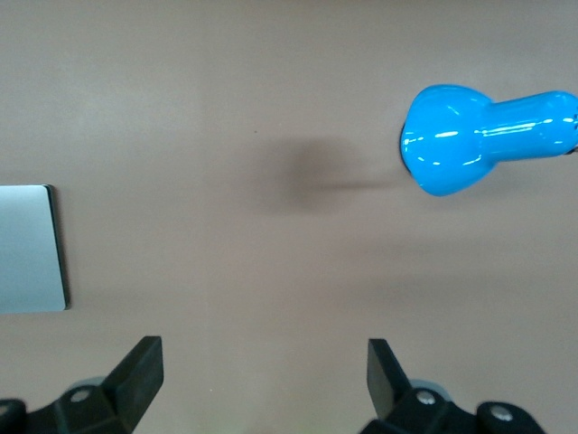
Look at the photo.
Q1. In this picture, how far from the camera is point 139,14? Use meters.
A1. Point 139,14 sits about 0.527 m away.

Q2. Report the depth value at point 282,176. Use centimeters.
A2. 58.0 cm, roughly.

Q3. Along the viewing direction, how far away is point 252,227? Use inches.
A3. Its depth is about 23.2 in.

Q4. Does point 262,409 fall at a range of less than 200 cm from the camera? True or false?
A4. true

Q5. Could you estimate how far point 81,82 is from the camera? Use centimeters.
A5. Close to 53.6 cm.

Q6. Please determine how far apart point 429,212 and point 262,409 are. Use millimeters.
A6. Somewhere around 470 mm.

